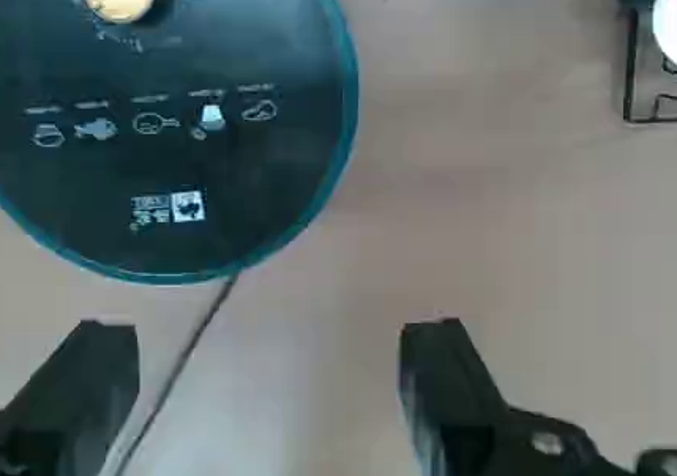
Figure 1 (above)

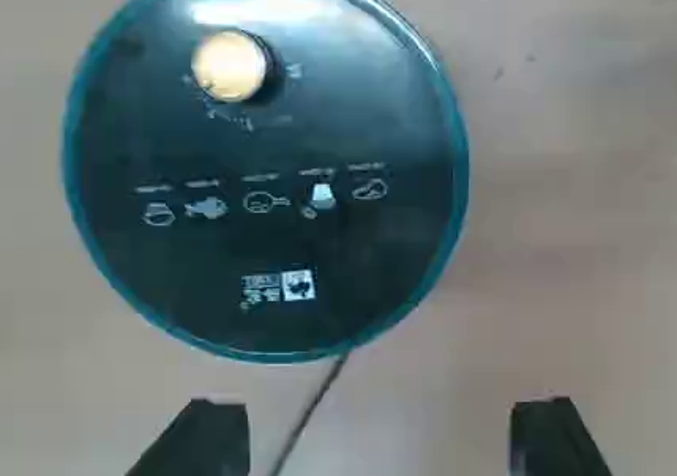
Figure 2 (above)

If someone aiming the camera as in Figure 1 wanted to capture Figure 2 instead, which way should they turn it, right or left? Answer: left
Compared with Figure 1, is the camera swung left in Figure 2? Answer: yes
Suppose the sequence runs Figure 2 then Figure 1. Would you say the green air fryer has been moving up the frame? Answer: yes
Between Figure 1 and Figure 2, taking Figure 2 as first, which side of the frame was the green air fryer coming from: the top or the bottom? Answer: the bottom
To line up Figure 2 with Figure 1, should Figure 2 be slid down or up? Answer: up
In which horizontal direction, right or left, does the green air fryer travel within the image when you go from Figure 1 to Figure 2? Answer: right
